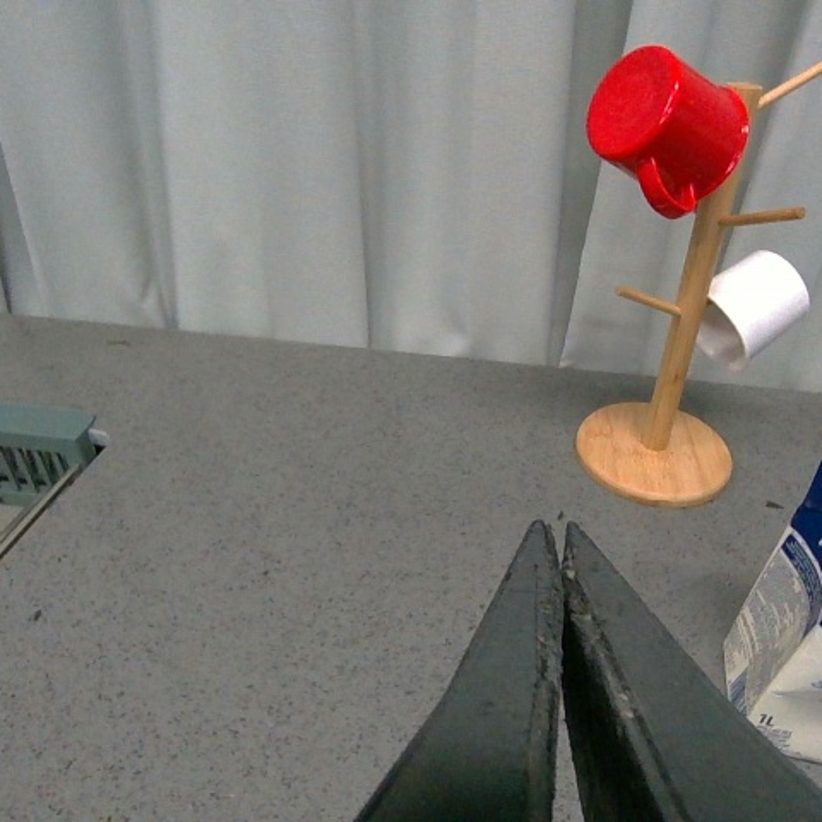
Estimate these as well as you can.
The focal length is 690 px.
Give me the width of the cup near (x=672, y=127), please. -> Around 91 mm.
